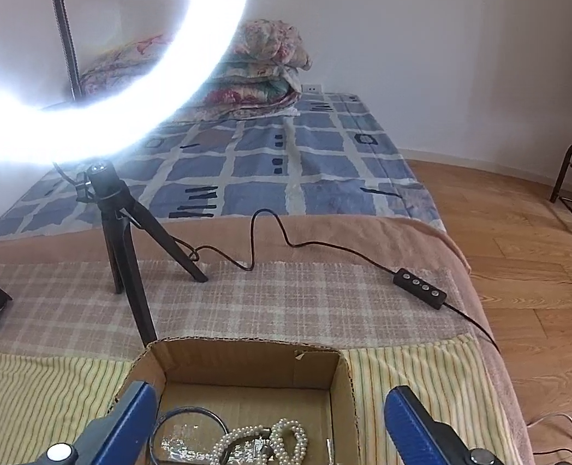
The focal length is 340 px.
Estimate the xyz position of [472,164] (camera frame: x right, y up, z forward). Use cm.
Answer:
(97.4, 39.8, 155.2)

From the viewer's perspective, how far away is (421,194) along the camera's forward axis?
2.037 feet

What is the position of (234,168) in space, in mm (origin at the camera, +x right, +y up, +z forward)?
(-108, 140, 710)

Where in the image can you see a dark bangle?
(159, 454)

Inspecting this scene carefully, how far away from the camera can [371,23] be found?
121.4 centimetres

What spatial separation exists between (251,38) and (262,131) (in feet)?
0.941

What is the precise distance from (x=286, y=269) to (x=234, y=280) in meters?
0.066

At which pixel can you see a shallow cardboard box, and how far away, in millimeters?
(345, 382), 227 millimeters

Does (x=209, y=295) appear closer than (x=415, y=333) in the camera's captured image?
No

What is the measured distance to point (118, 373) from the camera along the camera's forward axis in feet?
0.940

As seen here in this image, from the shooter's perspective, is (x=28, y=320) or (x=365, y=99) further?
(x=365, y=99)

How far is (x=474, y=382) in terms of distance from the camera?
10.60 inches

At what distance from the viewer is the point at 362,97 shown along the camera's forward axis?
1427 millimetres

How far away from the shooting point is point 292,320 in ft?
1.145

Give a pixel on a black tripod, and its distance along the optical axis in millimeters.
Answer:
(124, 236), 279 millimeters

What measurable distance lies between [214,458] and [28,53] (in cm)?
109.6

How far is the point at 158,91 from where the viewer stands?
205 mm

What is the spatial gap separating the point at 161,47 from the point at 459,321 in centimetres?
100.1

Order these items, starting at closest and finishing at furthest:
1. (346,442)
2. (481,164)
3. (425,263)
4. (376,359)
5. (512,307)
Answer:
1. (346,442)
2. (376,359)
3. (425,263)
4. (512,307)
5. (481,164)

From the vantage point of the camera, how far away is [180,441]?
0.744 feet
